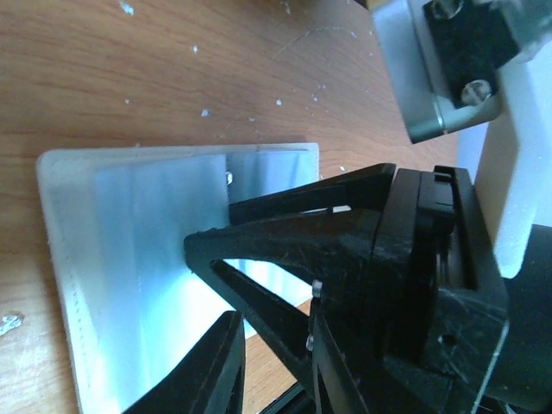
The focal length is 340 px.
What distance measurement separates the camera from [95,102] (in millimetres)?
116

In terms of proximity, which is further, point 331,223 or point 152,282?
point 152,282

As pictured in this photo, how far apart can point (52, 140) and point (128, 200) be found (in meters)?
0.031

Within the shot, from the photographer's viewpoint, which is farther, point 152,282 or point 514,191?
point 152,282

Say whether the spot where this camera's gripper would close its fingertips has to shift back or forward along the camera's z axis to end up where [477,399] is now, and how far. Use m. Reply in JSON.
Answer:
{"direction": "back", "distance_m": 0.024}

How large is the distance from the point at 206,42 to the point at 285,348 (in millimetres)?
133

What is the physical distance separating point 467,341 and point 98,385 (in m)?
0.125

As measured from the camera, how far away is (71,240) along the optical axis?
11.1cm

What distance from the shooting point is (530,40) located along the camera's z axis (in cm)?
6.9

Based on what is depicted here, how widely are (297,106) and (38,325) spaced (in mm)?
172

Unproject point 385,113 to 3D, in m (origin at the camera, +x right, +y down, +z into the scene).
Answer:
(0.109, -0.092, 0.329)

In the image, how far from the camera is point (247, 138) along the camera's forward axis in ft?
0.585

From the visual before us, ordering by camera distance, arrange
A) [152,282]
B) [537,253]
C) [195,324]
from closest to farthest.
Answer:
[537,253]
[152,282]
[195,324]

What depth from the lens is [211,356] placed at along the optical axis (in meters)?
0.067

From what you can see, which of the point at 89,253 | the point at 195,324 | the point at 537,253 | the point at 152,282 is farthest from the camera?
the point at 195,324

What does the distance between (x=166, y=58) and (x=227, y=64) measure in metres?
0.035

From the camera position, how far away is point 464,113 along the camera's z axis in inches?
3.22

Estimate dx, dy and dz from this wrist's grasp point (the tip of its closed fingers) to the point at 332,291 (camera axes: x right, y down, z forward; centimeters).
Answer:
(1.5, -1.2, -0.4)

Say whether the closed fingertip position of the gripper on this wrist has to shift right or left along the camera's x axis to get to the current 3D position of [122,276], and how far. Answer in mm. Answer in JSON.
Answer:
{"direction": "left", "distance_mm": 58}

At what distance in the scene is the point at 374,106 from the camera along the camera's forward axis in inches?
12.13

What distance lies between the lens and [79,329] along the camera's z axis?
11.7 centimetres

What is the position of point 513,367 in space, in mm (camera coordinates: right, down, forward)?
(62, 41, 86)

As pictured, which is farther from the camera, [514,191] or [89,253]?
[89,253]

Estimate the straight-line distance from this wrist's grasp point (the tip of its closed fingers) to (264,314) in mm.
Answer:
28

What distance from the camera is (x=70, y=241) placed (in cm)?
11.1

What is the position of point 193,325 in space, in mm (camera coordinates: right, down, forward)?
(-37, 55, 157)

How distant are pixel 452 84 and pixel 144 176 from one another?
0.106 metres
